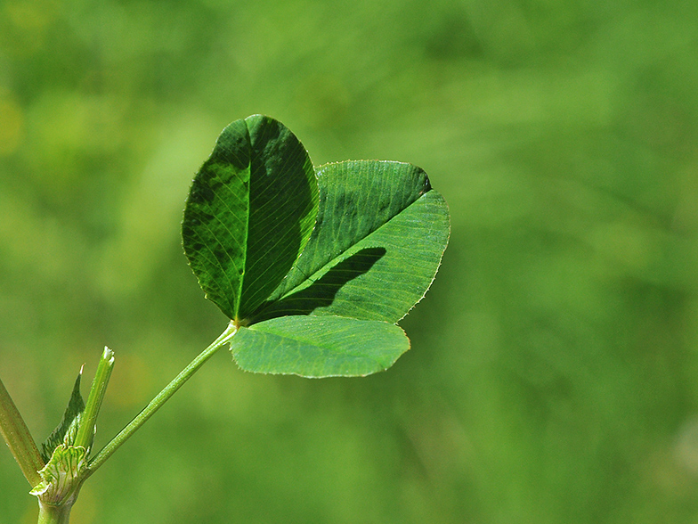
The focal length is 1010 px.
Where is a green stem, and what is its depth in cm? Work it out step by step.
Location: (160, 398)
Edge pixels: (84, 477), (235, 325)
Size in pixels = √((235 - 84)² + (477 - 325)²) = 214 px
True size ≈ 2.3 cm
Distance from the camera = focal length × true size / size in pixels = 1010 × 2.3 / 214 = 10.9 cm
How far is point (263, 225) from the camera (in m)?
0.123
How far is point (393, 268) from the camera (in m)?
0.129
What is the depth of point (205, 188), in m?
0.116
